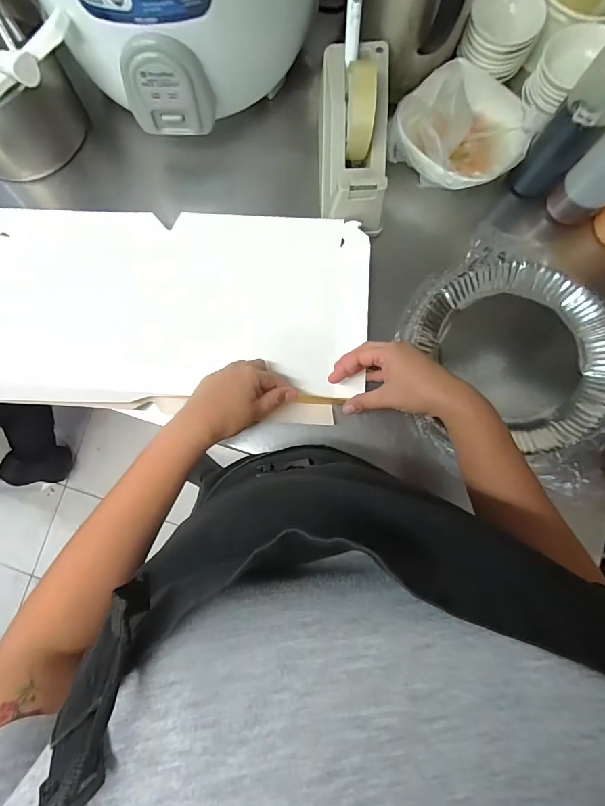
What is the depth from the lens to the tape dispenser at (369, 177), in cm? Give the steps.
Edges: (366, 41), (366, 233)
Physical size parallel to the image plane ~ 23.4 cm
Size in pixels = 233 - 41 = 192 px
Focal length ~ 390 px
Distance = focal length * physical size / size in pixels = 390 * 23.4 / 192 = 47.5 cm
